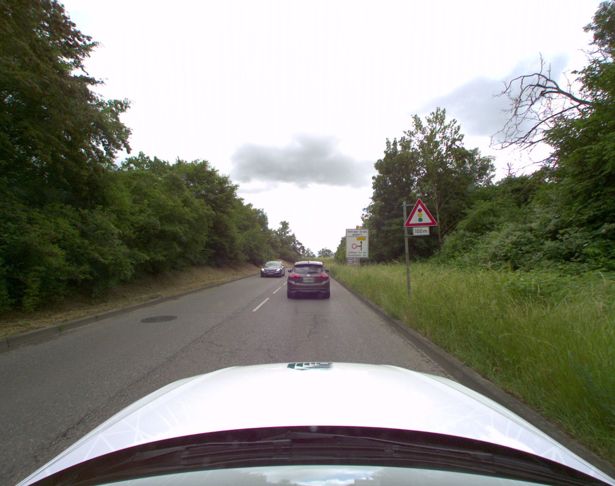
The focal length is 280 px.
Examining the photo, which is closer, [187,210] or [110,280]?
[110,280]

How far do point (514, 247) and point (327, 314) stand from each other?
9405 millimetres

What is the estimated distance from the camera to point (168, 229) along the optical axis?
11.9 meters

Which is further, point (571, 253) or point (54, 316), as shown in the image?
point (571, 253)

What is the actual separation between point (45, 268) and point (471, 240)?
2066 centimetres

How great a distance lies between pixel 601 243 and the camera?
363 inches

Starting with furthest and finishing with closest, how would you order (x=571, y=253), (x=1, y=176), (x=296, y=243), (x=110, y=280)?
1. (x=296, y=243)
2. (x=571, y=253)
3. (x=110, y=280)
4. (x=1, y=176)

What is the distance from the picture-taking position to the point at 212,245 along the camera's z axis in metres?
22.8

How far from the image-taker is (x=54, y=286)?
7.34m

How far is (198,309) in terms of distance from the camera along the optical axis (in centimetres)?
864

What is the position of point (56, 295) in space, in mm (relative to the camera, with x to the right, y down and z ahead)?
(-7518, 1555, 8202)

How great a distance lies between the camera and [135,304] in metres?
8.59

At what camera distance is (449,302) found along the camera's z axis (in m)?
4.58

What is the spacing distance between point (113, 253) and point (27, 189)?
2.84 metres

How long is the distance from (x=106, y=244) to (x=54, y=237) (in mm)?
1283

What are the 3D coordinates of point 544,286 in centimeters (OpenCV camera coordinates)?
(527, 97, 619)

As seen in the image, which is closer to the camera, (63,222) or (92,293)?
(63,222)

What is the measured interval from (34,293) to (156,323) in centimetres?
299

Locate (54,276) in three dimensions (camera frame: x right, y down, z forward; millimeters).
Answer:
(-6771, 892, 7371)

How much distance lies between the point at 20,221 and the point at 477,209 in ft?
71.4

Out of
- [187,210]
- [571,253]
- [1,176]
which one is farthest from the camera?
[187,210]

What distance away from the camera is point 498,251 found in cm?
1250

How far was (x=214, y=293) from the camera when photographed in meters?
12.7
